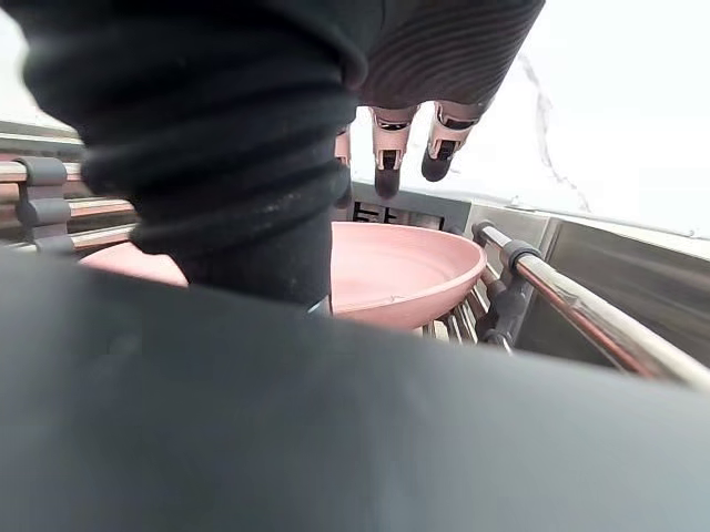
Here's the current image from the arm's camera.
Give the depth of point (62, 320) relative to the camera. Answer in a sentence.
The estimated depth of point (62, 320) from the camera is 0.034 meters.
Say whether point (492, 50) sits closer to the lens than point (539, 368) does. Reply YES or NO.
NO
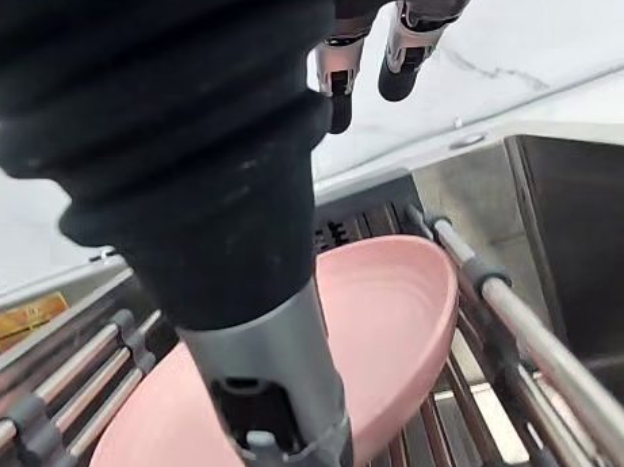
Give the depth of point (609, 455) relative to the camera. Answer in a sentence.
The estimated depth of point (609, 455) from the camera is 0.076 meters.
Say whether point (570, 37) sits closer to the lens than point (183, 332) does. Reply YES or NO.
NO
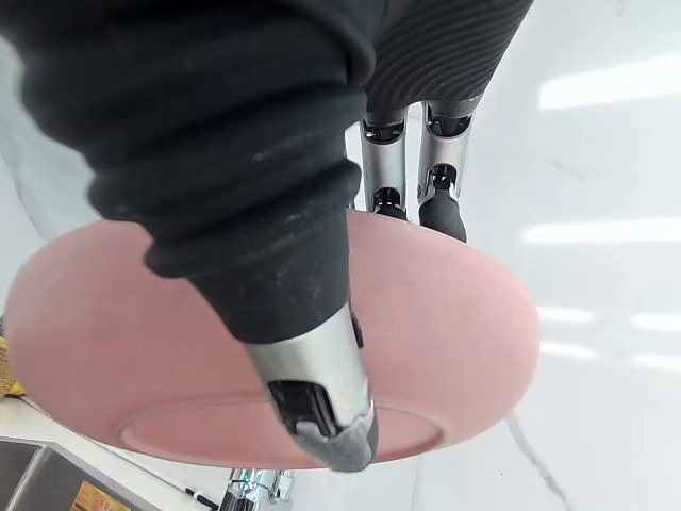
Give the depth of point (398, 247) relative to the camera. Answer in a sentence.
The estimated depth of point (398, 247) from the camera is 0.089 meters.
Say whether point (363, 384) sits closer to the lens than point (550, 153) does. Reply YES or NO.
YES
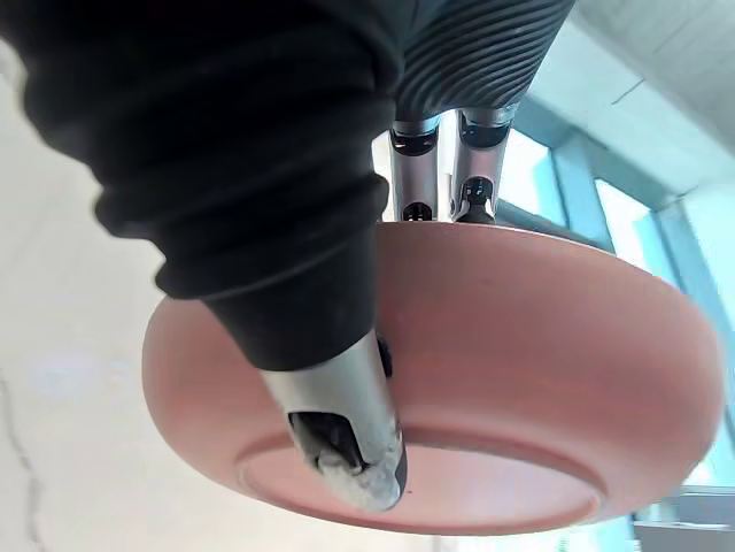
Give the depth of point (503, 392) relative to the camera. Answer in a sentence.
The estimated depth of point (503, 392) from the camera is 0.088 meters.
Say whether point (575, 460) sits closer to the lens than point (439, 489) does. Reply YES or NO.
YES
